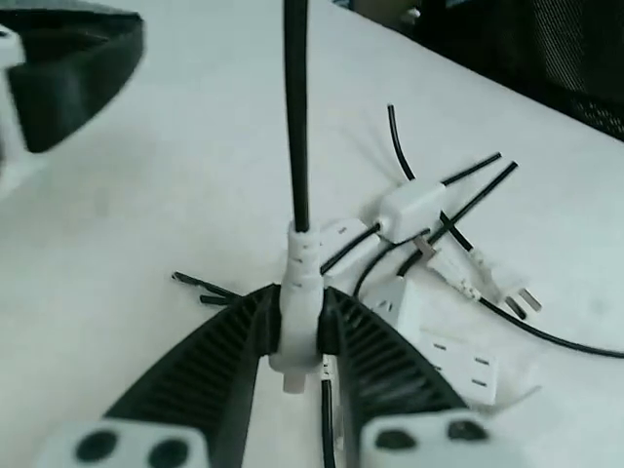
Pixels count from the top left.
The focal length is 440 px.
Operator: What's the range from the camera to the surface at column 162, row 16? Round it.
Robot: Roughly 19 inches.
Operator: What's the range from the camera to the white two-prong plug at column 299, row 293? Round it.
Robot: Roughly 5 inches.
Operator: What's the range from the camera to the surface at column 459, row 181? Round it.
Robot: Roughly 13 inches.
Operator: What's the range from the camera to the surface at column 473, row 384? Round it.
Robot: Roughly 9 inches.
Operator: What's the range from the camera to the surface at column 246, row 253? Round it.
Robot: Roughly 11 inches.
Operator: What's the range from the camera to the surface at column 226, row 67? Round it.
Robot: Roughly 16 inches.
